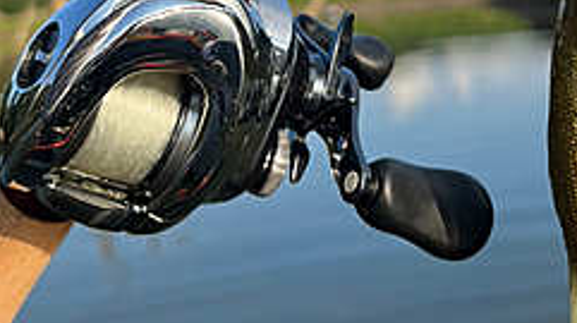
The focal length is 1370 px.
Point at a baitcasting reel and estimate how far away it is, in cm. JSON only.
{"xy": [207, 111], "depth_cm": 29.0}
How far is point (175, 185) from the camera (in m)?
0.293
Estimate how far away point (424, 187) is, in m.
0.314
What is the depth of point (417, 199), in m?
0.312
